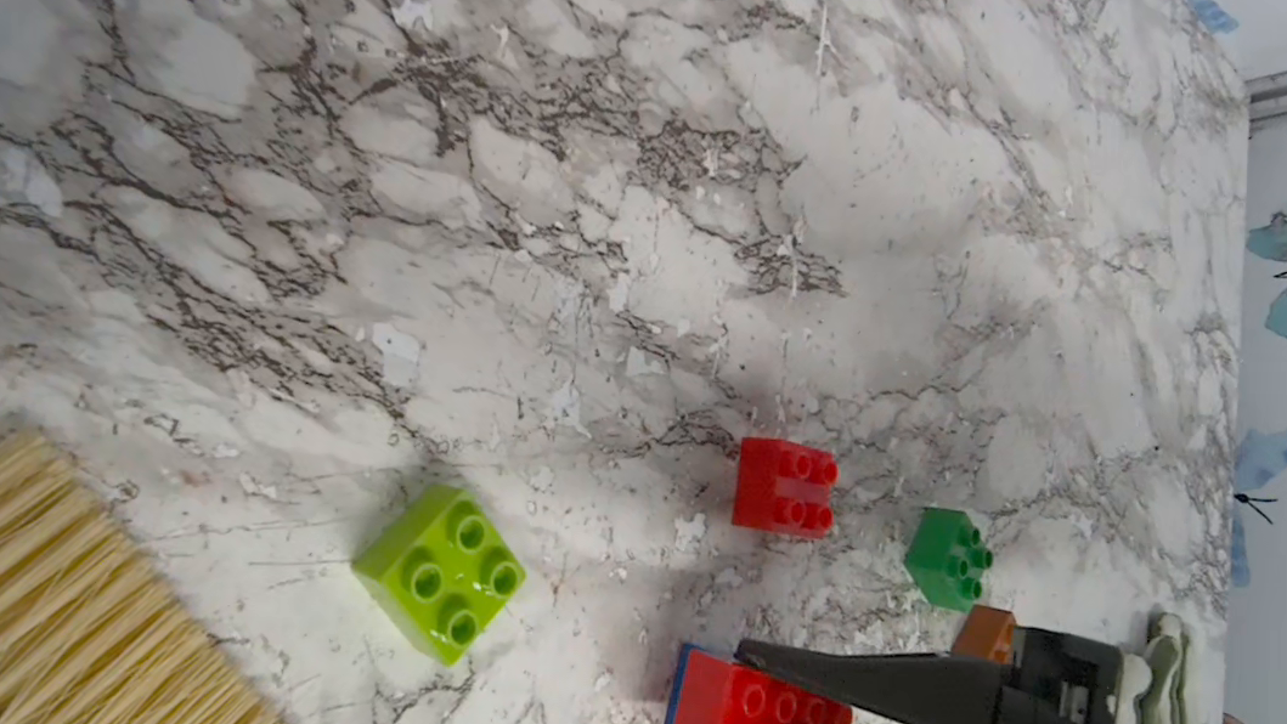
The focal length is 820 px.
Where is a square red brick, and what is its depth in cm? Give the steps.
Position in the image: (782, 487)
Opposite edges: (736, 484), (832, 492)
Apparent span = √((832 - 736)² + (492 - 484)²) = 96 px
Actual span ≈ 3.7 cm
Distance from the camera = focal length · actual span / apparent span = 820 · 3.7 / 96 = 31.6 cm
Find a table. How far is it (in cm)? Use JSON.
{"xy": [302, 4], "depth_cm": 21.3}
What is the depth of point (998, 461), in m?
0.431
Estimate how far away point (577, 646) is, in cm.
26.3
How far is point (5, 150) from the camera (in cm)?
17.4
